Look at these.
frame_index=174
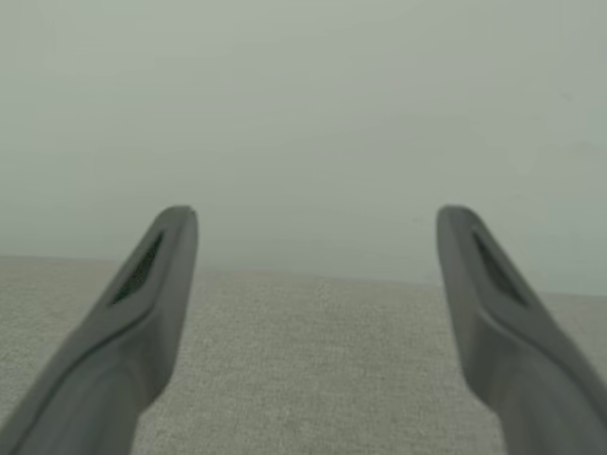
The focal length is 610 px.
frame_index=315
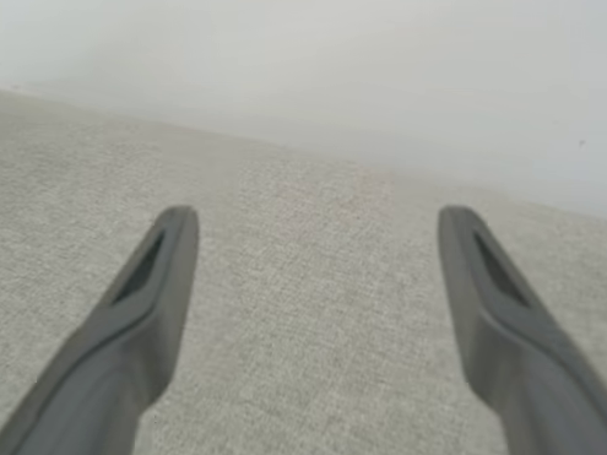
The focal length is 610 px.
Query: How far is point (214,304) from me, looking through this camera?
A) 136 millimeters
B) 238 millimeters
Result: B
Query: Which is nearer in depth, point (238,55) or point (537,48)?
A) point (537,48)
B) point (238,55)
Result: A
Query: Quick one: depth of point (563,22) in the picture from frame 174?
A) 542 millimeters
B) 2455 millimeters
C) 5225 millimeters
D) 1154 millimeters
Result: A
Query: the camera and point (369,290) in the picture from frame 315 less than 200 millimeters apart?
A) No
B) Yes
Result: A
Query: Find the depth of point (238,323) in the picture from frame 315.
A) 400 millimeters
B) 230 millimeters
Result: B
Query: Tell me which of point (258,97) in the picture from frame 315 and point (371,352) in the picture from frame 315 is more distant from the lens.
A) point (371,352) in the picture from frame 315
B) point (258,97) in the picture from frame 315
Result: B
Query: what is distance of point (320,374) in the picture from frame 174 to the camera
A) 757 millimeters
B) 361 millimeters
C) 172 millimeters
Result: B
